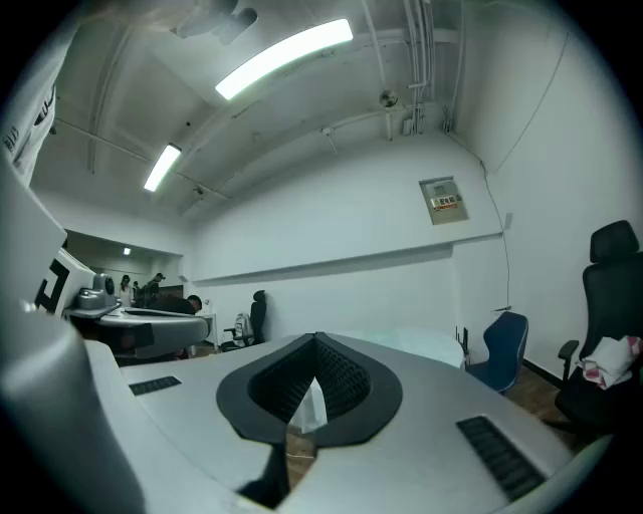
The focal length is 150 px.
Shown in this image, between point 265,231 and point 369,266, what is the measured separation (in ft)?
4.927

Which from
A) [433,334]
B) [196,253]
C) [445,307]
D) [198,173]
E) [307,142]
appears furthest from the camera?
[196,253]

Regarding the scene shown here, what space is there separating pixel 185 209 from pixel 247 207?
1824mm

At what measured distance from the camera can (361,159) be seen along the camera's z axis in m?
1.719

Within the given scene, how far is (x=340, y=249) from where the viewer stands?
65.23 inches

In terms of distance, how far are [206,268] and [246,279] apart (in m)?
1.136

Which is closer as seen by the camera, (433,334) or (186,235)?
(433,334)

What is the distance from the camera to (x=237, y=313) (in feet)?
7.586

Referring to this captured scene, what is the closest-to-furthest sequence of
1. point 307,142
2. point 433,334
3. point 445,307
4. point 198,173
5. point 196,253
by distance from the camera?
point 433,334 → point 445,307 → point 307,142 → point 198,173 → point 196,253

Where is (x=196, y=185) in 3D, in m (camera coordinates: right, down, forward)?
(-2.129, -1.261, 2.046)

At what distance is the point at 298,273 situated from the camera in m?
1.981

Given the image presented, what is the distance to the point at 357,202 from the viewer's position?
5.443 ft

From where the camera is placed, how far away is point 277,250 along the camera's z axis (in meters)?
1.985

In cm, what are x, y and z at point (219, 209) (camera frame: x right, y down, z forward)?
(-209.4, -102.2, 276.0)

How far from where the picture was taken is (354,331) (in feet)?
4.039

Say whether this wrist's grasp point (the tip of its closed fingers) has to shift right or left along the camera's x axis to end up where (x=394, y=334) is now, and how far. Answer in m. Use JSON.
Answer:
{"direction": "right", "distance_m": 0.563}

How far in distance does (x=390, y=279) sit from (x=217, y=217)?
129.68 inches

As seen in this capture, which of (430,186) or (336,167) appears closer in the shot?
(430,186)

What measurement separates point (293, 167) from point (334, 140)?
0.736 meters

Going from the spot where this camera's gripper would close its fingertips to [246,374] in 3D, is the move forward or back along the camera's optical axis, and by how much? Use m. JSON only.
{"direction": "back", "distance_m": 0.050}

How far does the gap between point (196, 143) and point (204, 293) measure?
2.861 metres

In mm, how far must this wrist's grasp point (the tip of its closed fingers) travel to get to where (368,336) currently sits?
1161

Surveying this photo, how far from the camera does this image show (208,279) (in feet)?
8.754

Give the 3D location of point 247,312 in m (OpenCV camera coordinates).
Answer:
(-1.156, 0.876, 2.227)

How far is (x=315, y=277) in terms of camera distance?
188.2 centimetres

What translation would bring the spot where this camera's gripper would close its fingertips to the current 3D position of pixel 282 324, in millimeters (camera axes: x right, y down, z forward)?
(-501, 863, 1850)

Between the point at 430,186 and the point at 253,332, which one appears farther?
the point at 253,332
